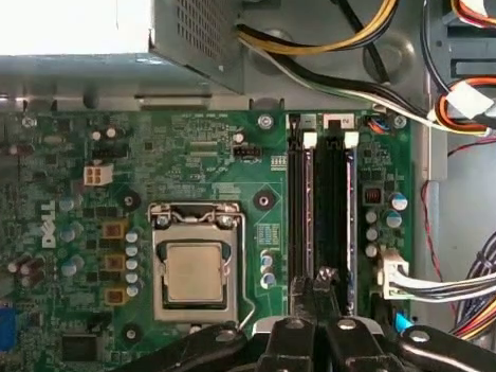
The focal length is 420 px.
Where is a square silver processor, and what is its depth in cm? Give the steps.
Position in the image: (195, 278)
Endpoints: (194, 243), (194, 302)
Size in the image = 302 - 243 = 59 px
Real size ≈ 3.3 cm
Distance from the camera = focal length * real size / size in the image = 420 * 3.3 / 59 = 23.5 cm
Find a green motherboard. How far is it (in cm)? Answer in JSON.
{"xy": [72, 212], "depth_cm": 23.4}
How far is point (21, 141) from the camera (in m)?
0.235
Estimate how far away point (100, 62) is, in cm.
10.2
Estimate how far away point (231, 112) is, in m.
0.232
